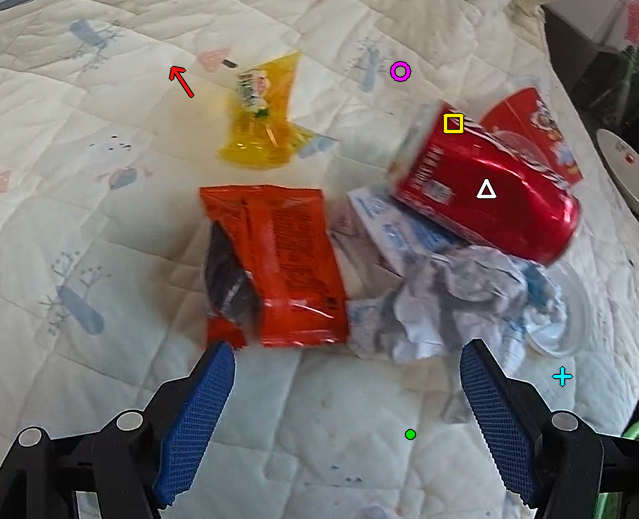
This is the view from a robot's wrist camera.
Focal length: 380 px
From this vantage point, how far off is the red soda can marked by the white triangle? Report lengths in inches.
7.1
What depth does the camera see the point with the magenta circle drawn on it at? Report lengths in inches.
13.4
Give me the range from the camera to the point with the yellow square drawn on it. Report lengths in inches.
7.0
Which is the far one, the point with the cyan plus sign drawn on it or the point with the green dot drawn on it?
point with the cyan plus sign drawn on it
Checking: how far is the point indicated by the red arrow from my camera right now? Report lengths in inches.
10.6
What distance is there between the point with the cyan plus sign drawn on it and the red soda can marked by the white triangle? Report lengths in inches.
6.9
